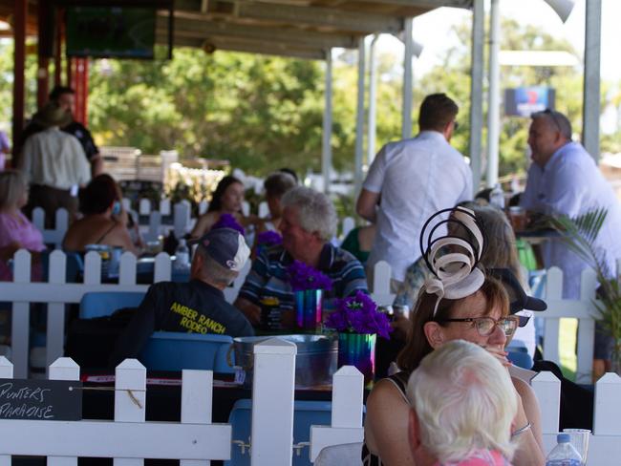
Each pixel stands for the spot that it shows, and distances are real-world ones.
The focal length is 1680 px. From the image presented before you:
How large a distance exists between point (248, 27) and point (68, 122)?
30.9 feet

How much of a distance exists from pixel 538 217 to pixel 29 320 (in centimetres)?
304

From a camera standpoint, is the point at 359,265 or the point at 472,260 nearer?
the point at 472,260

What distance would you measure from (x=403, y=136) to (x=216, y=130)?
126ft

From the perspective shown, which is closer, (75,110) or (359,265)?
(359,265)

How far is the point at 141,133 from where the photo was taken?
5263cm

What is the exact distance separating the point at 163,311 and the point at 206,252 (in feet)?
1.07

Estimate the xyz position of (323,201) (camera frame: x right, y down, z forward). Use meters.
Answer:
(0.05, -0.13, 6.87)

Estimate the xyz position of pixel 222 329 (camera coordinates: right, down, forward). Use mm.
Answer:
(-291, 319, 5511)

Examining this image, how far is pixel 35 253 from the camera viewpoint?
8173 millimetres

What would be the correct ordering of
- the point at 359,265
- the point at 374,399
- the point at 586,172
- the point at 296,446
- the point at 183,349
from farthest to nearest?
the point at 586,172, the point at 359,265, the point at 183,349, the point at 296,446, the point at 374,399

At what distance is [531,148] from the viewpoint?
9.21 m

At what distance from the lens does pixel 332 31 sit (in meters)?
22.4

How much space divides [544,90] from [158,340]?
32.2 metres

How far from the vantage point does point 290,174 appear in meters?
11.4

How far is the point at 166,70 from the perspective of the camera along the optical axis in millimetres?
51401

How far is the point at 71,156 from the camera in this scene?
46.3 ft

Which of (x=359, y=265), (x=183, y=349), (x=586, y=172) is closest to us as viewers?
(x=183, y=349)

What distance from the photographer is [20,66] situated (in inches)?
639

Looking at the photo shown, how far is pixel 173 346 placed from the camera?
5.15 m

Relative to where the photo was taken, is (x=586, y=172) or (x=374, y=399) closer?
(x=374, y=399)

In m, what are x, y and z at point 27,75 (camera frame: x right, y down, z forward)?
(-9.01, -5.00, 53.26)

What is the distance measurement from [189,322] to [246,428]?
1.53m
